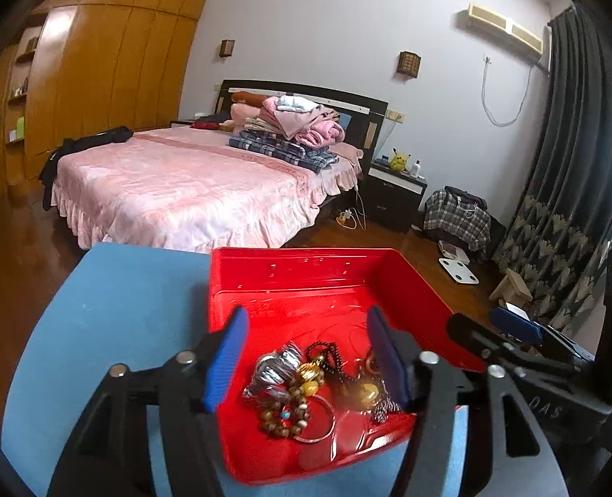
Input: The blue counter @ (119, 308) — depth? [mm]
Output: 221 mm.
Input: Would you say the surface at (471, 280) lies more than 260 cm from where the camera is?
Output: No.
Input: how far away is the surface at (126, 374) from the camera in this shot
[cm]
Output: 6.0 cm.
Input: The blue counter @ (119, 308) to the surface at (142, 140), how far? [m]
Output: 1.556 m.
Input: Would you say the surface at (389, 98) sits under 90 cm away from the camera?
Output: No.
